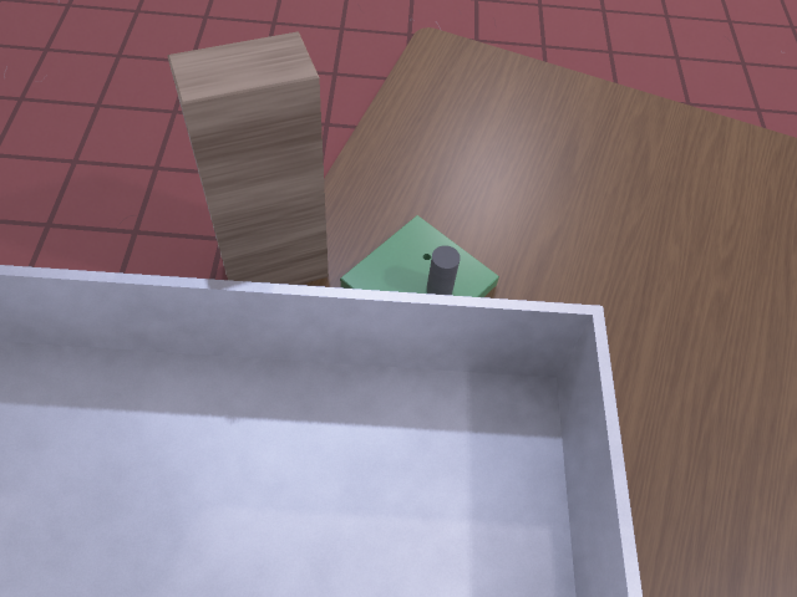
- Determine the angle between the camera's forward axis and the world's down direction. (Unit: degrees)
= 33
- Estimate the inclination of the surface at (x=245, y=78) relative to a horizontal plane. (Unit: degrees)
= 0
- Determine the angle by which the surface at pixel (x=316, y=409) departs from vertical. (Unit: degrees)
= 90
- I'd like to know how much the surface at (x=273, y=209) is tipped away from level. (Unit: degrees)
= 90
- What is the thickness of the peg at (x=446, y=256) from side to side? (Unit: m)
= 0.015
